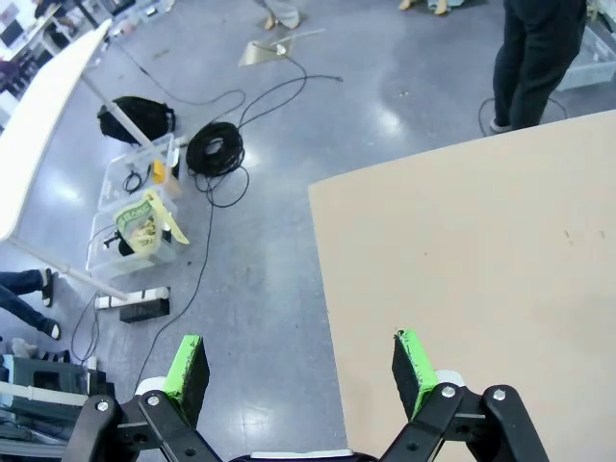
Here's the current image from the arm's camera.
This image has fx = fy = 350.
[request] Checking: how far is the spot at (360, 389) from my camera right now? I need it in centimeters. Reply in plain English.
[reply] Along the camera's viewing axis, the spot at (360, 389) is 37 cm out.
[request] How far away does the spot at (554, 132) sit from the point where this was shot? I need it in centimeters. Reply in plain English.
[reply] The image puts the spot at (554, 132) at a depth of 40 cm.
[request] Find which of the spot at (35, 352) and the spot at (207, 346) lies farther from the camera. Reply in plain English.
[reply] Between the spot at (35, 352) and the spot at (207, 346), the more distant from the lens is the spot at (35, 352).
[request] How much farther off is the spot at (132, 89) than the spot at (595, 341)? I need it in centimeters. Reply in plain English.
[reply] Relative to the spot at (595, 341), the spot at (132, 89) is further back by 223 cm.
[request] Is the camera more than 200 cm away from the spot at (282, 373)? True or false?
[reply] False
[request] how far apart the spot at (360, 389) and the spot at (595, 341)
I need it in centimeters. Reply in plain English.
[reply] Between the spot at (360, 389) and the spot at (595, 341), the distance is 29 cm.
